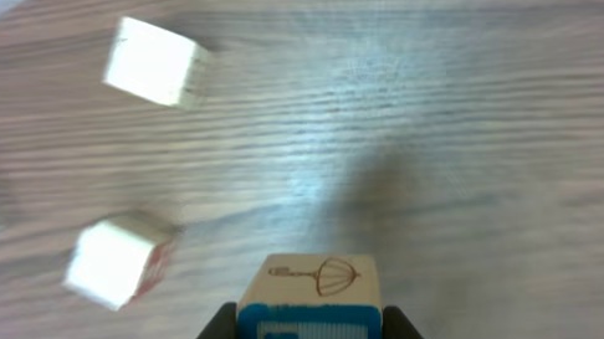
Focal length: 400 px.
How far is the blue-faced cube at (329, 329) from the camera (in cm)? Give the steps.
Physical span ~ 2.8 cm
Endpoints: (239, 329), (380, 329)
Apparent span = 380 - 239 = 141 px
Distance = focal length * physical span / apparent span = 400 * 2.8 / 141 = 7.9 cm
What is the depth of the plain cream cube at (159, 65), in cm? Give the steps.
Physical span ~ 4.1 cm
Endpoints: (112, 50), (200, 79)
Apparent span = sqrt((200 - 112)**2 + (79 - 50)**2) = 93 px
Distance = focal length * physical span / apparent span = 400 * 4.1 / 93 = 17.6 cm
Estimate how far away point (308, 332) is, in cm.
7.9
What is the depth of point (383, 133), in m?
0.20
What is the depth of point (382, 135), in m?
0.20
